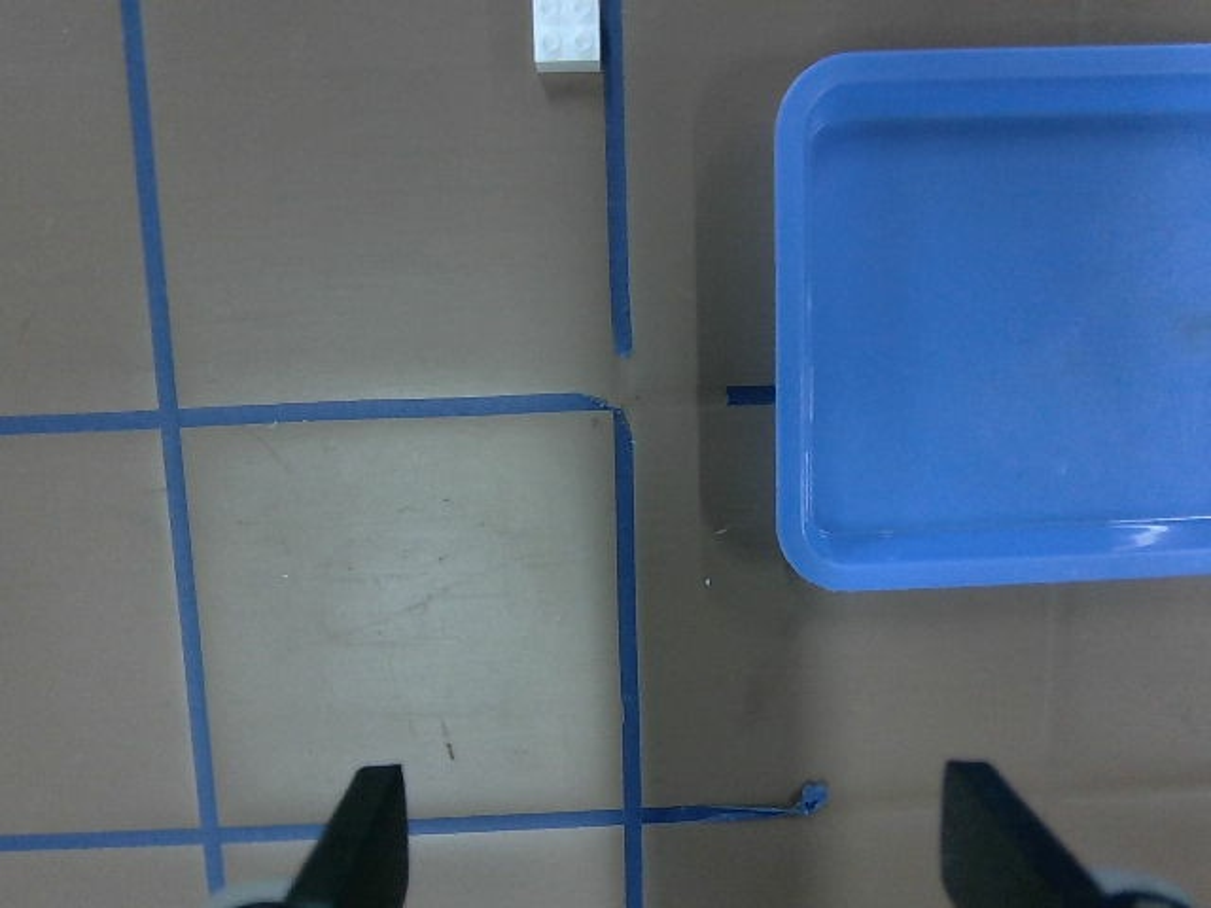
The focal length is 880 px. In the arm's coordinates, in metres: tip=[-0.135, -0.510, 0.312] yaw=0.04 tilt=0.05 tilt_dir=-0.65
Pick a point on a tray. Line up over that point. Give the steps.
Tray: at (994, 212)
Spot straight below the gripper: (611, 483)
Error right in the picture ≈ 0.204 m
Error up in the picture ≈ 0.141 m
Picture right, in the arm's axes = (cos(yaw), sin(yaw)) = (cos(0.04), sin(0.04)) = (0.999, 0.040)
Picture up, in the arm's axes = (-sin(yaw), cos(yaw)) = (-0.040, 0.999)
Move = error right · picture right + error up · picture up = 0.204 · (0.999, 0.040) + 0.141 · (-0.040, 0.999) = (0.198, 0.149) m
Target = tip + move = (-0.135, -0.510) + (0.198, 0.149) = (0.063, -0.361) m
Length of the move = √(0.198² + 0.149²) = 0.248 m
Already lined up (within 0.02 m)? 0.248 ≥ 0.02, so no
